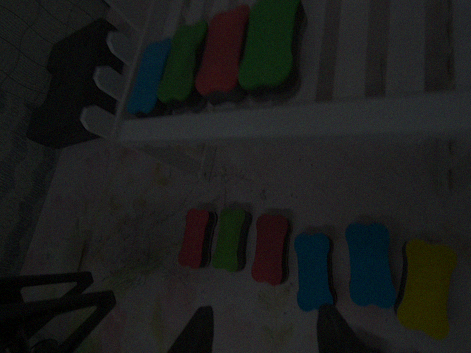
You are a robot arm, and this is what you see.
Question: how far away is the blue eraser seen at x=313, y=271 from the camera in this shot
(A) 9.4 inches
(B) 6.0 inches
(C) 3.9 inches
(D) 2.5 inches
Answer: (A)

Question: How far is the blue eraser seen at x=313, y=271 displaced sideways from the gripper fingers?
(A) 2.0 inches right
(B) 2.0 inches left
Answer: (A)

